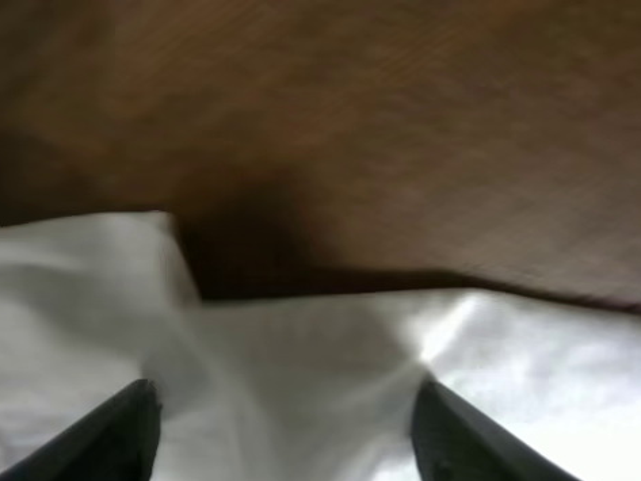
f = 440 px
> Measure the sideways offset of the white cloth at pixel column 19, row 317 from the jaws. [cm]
left 6.2 cm
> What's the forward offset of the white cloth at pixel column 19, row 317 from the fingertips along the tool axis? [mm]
around 13 mm
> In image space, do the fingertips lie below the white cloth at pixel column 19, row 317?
yes
